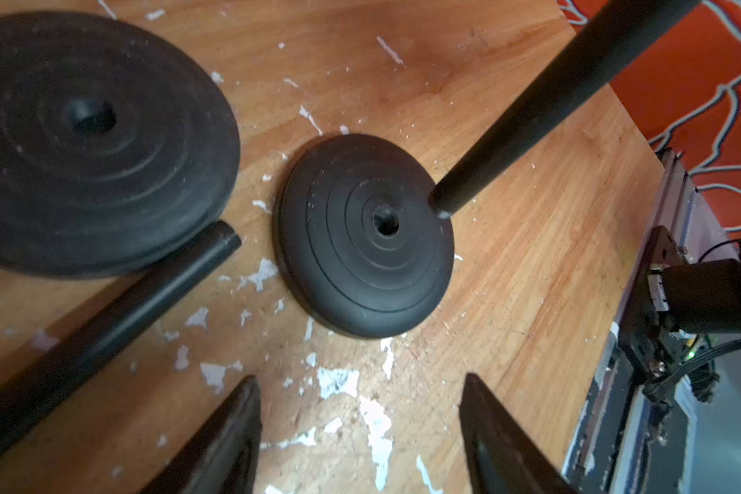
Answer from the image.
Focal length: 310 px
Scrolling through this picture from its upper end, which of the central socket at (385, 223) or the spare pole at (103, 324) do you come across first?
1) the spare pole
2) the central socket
2

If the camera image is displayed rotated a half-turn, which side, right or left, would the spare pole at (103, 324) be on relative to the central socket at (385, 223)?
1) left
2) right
2

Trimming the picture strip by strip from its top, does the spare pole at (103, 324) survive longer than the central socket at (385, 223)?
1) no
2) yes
2

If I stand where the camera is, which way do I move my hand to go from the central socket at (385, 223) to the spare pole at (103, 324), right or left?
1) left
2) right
1

